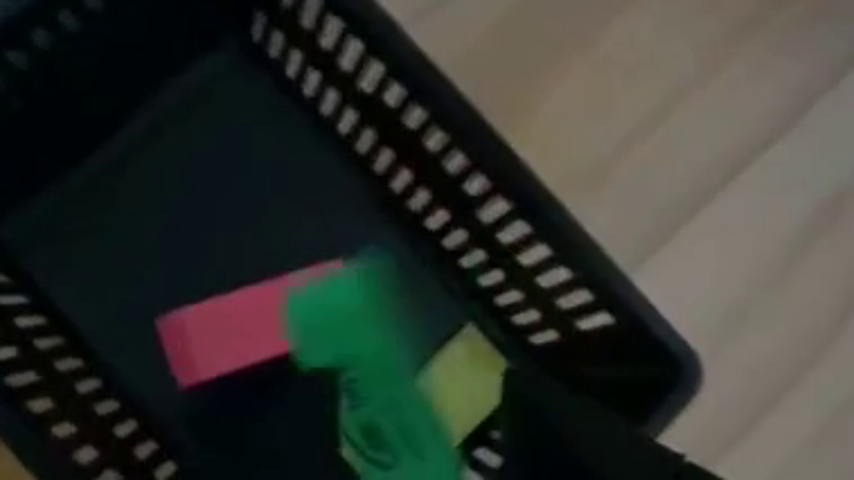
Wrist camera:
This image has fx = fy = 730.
If the image were mirrored left to right before planning, on which side, left or right, would the pink eraser appear?
A: right
B: left
A
Turning the photo 90 degrees so its left edge becomes the bottom, would the pink eraser be below or above the gripper?
A: below
B: above
A
